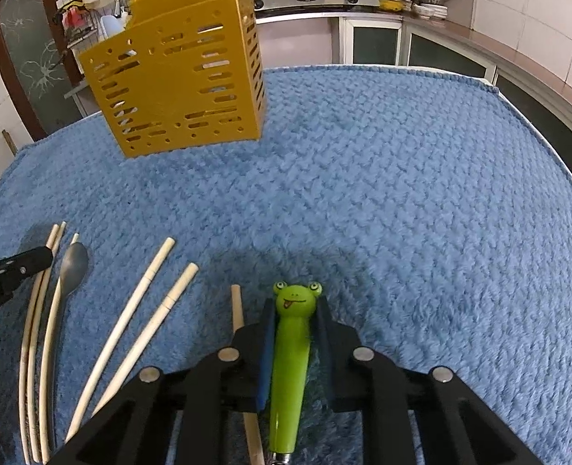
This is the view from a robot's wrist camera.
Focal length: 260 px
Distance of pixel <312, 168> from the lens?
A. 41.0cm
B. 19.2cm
B.

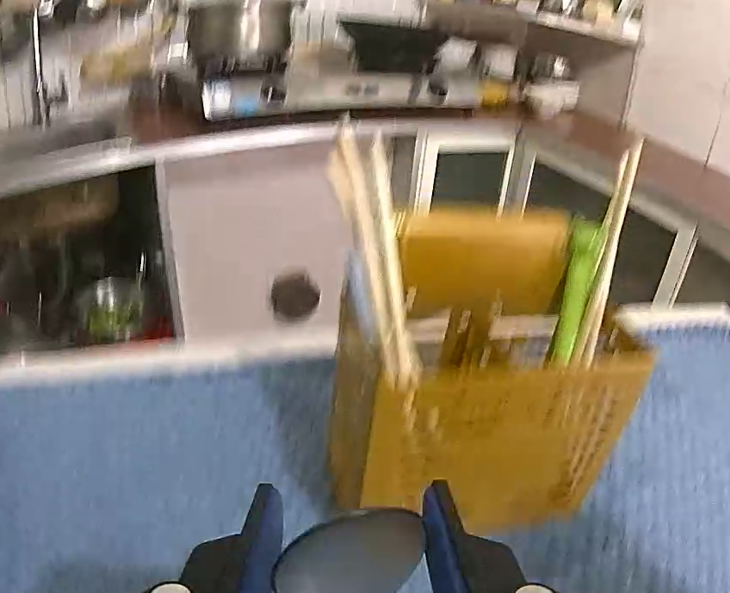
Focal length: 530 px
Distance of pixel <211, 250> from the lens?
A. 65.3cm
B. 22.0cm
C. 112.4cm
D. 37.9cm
C.

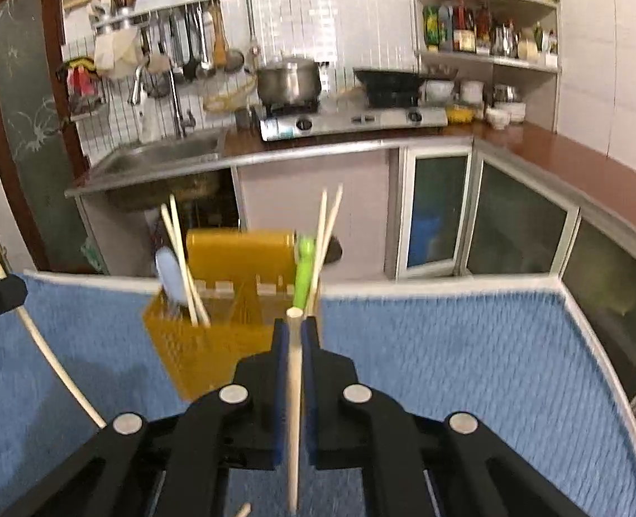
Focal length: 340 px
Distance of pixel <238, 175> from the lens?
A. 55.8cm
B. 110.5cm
B.

